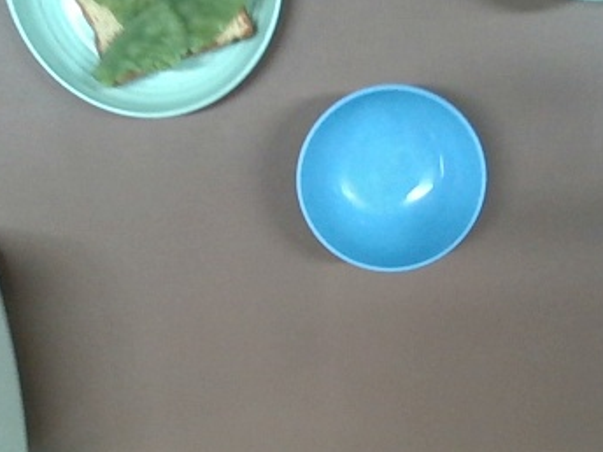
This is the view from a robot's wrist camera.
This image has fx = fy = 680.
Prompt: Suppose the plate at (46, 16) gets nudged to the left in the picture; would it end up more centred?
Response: No.

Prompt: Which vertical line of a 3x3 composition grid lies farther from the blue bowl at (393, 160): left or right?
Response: Left.

